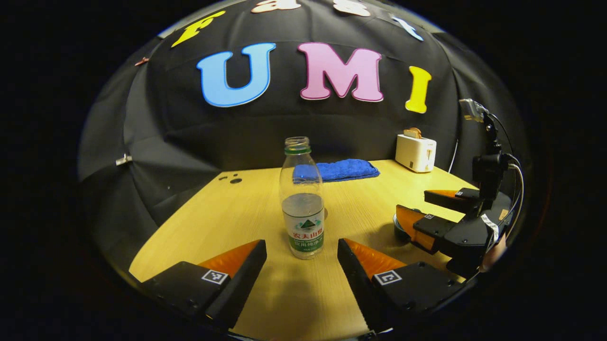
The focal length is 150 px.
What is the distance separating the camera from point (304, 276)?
0.195m

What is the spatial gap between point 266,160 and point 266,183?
159 mm

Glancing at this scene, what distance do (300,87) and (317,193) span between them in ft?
1.631

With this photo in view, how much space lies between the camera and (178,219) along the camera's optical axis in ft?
1.067

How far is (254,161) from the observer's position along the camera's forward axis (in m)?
0.653

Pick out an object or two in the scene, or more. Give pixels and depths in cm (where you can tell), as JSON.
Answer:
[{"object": "water bottle", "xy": [302, 199]}, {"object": "blue towel", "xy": [348, 169], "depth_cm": 56.7}, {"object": "teacup", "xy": [397, 226]}]

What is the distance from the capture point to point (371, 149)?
0.669m

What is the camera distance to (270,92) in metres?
0.488

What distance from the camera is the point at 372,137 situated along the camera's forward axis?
63.3 centimetres

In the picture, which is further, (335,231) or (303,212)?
(335,231)

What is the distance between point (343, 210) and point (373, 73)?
2.057 feet

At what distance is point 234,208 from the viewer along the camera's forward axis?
15.83 inches

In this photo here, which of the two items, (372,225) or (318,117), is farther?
(318,117)

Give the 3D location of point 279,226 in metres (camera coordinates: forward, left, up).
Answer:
(0.329, 0.054, -0.140)

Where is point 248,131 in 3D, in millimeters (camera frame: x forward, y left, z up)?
(569, 222, 190)

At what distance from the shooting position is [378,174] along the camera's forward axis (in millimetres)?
555

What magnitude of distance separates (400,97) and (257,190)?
78.2 centimetres

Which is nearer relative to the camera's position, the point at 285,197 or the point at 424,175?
the point at 285,197
